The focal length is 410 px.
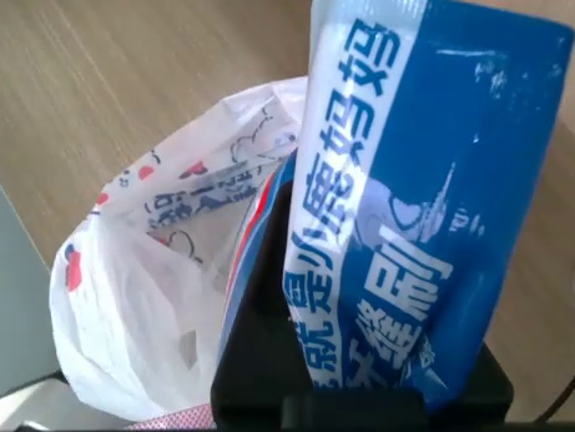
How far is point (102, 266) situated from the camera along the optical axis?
0.873ft

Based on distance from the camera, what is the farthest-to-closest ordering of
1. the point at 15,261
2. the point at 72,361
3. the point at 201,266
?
1. the point at 15,261
2. the point at 201,266
3. the point at 72,361

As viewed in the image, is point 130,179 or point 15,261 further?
point 15,261

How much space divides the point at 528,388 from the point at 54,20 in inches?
21.70

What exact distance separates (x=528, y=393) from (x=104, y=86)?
1.519 feet

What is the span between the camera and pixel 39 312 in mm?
1023

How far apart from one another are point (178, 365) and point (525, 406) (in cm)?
28.1

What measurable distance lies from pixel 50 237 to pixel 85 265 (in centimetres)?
11.7

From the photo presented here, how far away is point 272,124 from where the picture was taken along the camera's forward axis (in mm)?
340

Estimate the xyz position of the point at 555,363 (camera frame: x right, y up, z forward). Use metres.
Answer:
(0.225, -0.124, 0.335)

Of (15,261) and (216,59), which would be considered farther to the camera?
(15,261)

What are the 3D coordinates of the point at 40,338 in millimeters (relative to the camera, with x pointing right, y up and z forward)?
(-610, -304, 1010)

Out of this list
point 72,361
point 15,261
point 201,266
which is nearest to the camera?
point 72,361

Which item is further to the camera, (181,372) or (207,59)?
(207,59)

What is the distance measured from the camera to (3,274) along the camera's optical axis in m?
1.05

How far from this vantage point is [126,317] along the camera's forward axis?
260 millimetres

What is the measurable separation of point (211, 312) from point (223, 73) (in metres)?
0.22

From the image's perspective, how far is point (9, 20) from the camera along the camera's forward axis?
0.41 m

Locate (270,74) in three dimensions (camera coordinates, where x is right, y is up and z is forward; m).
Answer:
(-0.017, 0.135, 0.386)

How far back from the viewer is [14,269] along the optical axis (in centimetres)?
104.6

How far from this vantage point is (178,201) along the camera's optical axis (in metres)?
0.35

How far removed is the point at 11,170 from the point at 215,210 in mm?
189

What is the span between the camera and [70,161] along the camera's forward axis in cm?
37.0
